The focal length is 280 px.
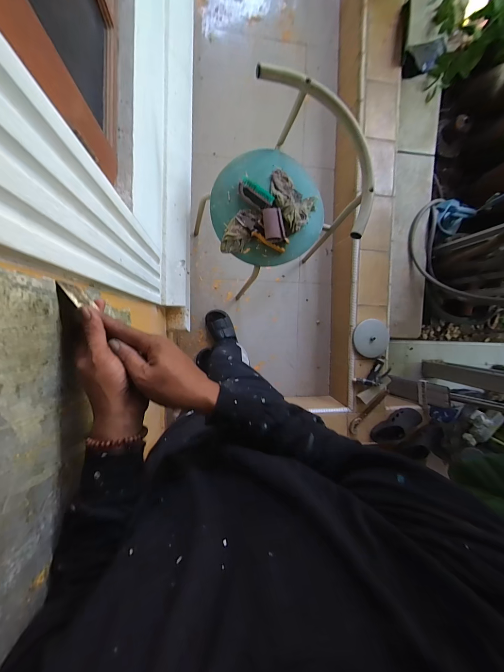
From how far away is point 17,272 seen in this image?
265 millimetres

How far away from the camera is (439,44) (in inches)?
49.36

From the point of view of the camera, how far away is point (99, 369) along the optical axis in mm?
317

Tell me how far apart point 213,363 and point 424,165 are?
4.438 ft

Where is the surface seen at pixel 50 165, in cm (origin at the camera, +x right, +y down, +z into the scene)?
(-21.2, -17.8, 29.3)

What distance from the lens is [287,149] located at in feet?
4.523

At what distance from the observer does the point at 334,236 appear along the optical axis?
1348 millimetres

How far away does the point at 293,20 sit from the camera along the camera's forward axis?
134.0 centimetres

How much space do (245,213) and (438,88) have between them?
1175mm

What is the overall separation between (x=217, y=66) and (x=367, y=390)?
1594 mm

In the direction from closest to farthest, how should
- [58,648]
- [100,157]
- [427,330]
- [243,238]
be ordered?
1. [58,648]
2. [100,157]
3. [243,238]
4. [427,330]

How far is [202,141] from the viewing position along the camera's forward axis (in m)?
1.325

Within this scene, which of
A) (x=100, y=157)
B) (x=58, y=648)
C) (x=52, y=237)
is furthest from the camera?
(x=100, y=157)

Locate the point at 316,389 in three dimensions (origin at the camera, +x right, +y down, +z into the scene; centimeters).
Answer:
(32.8, 26.9, 141.7)

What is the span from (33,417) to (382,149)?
58.96 inches

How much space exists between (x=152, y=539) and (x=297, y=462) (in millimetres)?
170

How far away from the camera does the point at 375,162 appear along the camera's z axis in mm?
1213

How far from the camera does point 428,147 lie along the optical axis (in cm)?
130.5

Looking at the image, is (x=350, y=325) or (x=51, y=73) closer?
(x=51, y=73)

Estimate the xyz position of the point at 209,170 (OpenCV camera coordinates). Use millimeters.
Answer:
(-190, -738, 1248)

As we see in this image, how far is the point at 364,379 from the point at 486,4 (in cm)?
166.7

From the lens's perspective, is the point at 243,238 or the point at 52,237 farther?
the point at 243,238

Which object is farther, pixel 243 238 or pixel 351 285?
pixel 351 285
